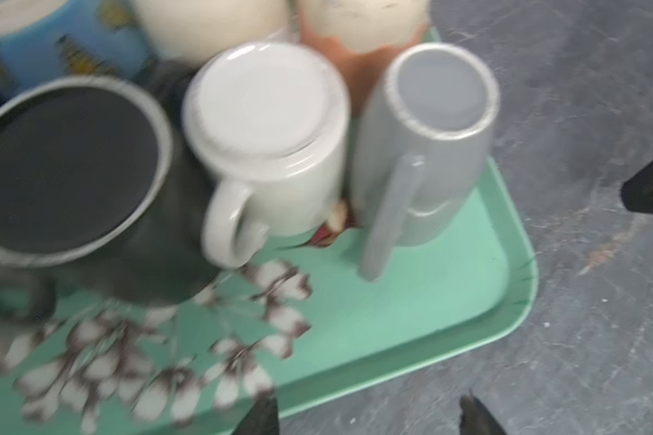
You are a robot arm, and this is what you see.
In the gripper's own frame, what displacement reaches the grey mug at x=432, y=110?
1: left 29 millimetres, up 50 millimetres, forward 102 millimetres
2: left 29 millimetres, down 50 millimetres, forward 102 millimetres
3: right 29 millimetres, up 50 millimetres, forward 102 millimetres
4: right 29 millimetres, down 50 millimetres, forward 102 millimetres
3

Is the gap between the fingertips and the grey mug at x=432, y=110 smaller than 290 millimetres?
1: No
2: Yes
2

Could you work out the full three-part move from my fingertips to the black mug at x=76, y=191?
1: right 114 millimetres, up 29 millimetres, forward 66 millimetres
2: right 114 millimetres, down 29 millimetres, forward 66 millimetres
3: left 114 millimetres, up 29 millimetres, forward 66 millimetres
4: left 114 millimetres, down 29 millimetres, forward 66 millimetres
3

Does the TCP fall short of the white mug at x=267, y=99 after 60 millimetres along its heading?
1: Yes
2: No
1

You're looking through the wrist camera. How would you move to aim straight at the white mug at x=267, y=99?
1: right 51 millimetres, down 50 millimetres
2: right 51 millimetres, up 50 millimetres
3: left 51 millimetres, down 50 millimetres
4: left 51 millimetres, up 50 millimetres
4

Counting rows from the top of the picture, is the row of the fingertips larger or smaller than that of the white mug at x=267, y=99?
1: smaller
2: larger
2

